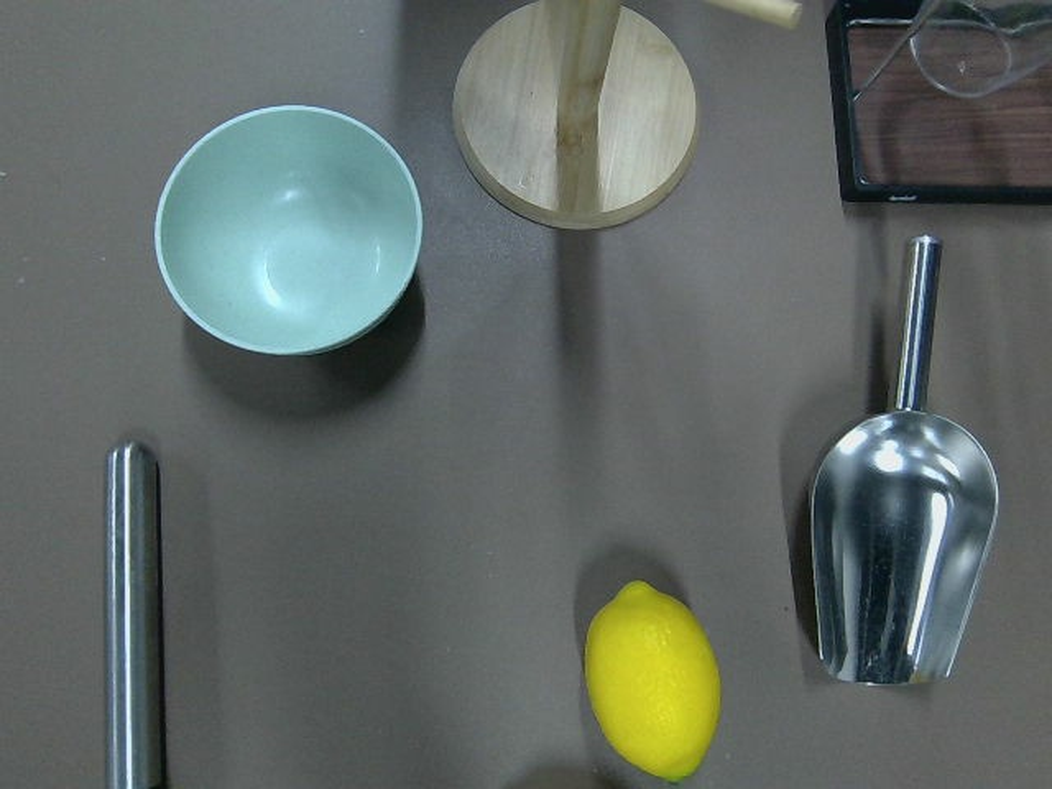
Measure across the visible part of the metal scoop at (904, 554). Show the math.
Real size: about 18.9 cm
Edges: (904, 322), (904, 682)
Apparent size = 682 - 322 = 360 px
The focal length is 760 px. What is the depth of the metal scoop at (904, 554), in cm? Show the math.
Depth = focal length * real size / apparent size = 760 * 18.9 / 360 = 39.9 cm
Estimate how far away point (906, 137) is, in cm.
46.6
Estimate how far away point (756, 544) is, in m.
0.423
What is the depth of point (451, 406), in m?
0.430
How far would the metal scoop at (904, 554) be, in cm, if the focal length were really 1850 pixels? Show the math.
Depth = focal length * real size / apparent size = 1850 * 18.9 / 360 = 97.1 cm
